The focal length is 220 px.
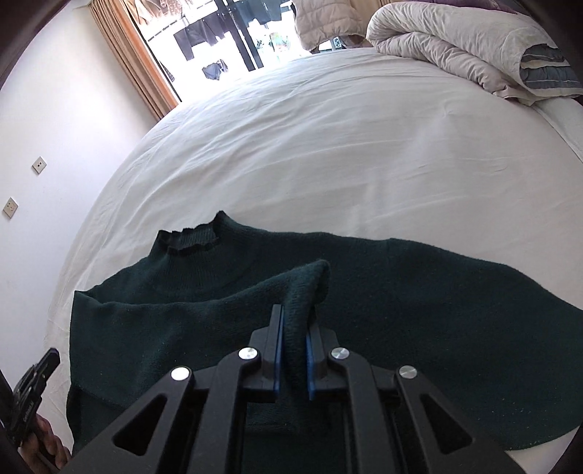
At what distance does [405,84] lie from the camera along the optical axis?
0.369 m

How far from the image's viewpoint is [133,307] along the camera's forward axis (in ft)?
0.654

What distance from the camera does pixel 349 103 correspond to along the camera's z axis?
34.5cm

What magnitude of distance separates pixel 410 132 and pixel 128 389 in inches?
18.66

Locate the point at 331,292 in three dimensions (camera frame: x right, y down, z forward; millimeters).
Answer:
(28, 29, 157)

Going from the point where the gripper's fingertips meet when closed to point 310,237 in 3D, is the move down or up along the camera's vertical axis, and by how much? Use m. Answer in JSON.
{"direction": "up", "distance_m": 0.049}

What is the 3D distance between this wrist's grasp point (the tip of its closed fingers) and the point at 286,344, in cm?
3.1

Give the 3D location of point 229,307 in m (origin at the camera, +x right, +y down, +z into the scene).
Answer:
(-0.051, 0.044, 0.173)

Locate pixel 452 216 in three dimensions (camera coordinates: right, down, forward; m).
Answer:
(0.152, -0.034, 0.171)

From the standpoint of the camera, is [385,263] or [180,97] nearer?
[385,263]

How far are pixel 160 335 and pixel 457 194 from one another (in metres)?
0.329

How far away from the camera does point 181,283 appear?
20.3 cm

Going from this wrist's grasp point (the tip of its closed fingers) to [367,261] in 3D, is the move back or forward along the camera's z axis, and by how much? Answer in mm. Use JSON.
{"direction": "forward", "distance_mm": 31}

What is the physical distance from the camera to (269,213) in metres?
0.234

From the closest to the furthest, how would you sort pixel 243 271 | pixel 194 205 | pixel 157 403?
1. pixel 157 403
2. pixel 243 271
3. pixel 194 205

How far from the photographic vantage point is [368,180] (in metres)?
0.224

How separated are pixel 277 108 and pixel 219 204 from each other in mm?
293

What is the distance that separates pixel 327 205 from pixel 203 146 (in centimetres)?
33.9

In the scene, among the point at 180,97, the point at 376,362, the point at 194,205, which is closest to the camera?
the point at 376,362

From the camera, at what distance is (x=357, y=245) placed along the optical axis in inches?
6.70

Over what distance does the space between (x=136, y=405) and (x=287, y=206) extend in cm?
21.5

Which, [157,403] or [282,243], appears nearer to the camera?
[157,403]

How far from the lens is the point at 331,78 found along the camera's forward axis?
0.478 metres

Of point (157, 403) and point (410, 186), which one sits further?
point (410, 186)

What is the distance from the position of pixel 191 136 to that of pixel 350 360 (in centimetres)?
61.0

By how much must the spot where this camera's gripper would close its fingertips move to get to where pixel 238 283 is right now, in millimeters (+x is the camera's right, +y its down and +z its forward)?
(-47, -10, 57)

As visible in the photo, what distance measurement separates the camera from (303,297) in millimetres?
110
